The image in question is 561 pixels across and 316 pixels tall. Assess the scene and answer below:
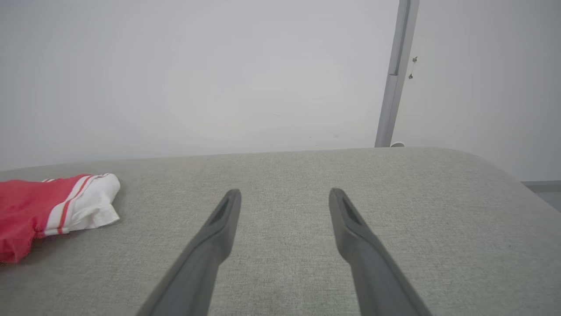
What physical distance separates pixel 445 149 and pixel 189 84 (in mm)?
539

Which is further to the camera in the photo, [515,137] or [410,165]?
[515,137]

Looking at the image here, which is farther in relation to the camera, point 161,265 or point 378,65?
point 378,65

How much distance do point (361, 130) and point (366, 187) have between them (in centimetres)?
31.0

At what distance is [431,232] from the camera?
21.7 cm

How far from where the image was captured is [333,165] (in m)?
0.338

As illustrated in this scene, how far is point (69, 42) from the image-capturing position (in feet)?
1.435

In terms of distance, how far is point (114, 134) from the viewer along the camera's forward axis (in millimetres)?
538

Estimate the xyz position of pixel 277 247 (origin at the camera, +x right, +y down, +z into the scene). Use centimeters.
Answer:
(-0.2, 8.6, 20.9)

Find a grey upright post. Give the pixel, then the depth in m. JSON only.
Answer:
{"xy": [396, 75], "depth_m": 0.511}

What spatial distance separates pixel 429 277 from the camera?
17.7cm

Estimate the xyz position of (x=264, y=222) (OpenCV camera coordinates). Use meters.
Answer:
(-0.016, 0.071, 0.236)

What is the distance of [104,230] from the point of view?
0.783 feet

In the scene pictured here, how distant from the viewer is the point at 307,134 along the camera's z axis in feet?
1.823

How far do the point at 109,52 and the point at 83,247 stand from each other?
16.84 inches

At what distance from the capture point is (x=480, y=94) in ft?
1.758

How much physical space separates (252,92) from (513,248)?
1.591 feet

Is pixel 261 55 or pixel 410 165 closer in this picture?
pixel 410 165
